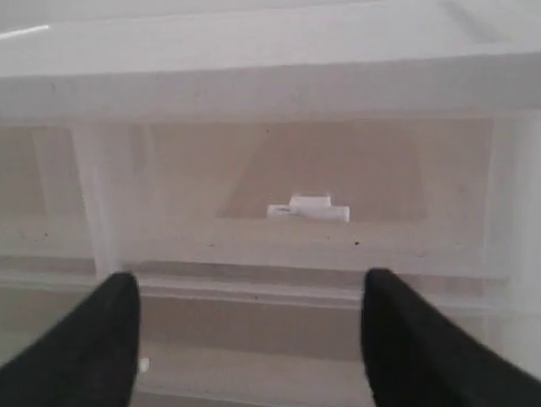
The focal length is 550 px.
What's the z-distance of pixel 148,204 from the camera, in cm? 23.4 cm
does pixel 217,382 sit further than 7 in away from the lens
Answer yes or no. yes
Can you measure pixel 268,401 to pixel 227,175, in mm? 108 mm
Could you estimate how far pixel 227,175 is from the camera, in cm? 22.8 cm
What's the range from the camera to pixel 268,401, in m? 0.261 m
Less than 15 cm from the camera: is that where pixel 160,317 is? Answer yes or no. no
